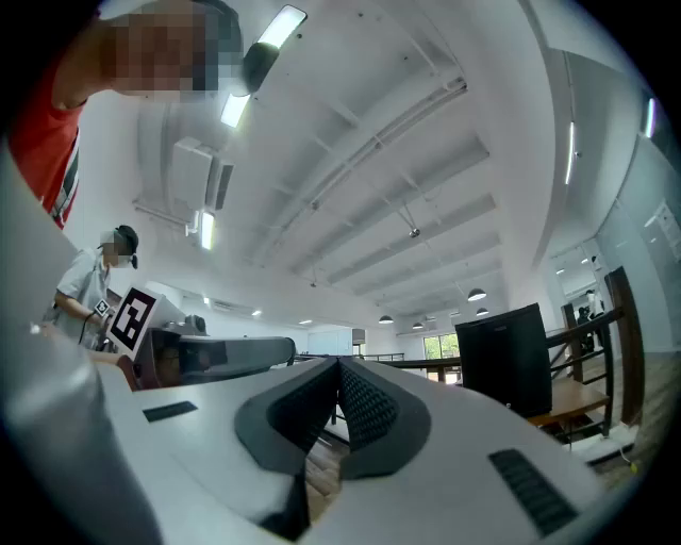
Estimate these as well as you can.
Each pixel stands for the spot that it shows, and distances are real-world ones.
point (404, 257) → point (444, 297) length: 3.40 m.
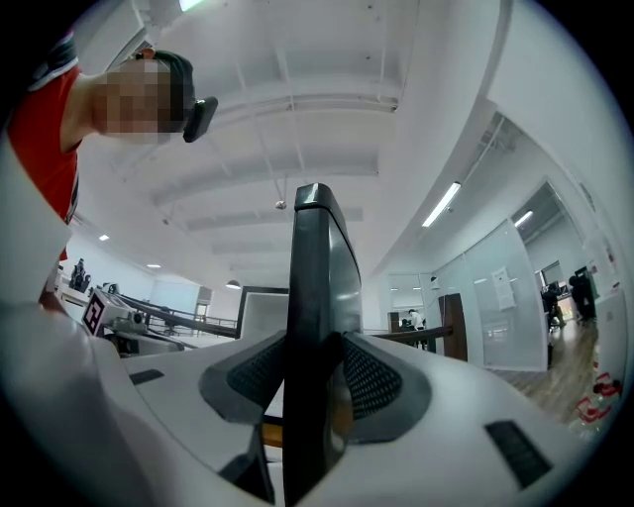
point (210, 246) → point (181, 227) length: 1.37 m.
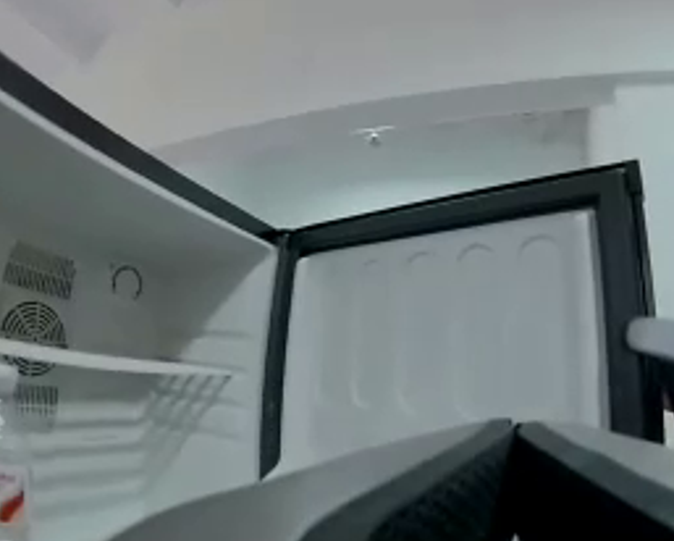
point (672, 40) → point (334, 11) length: 1.81 m.
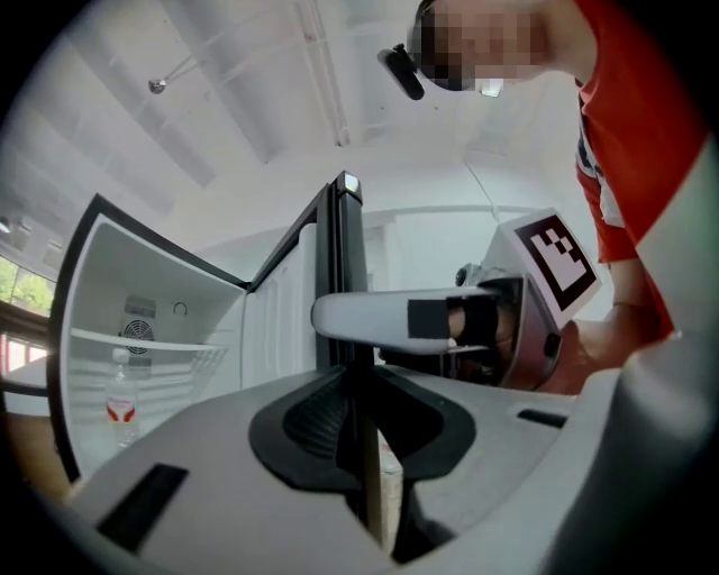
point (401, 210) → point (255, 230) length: 1.59 m.
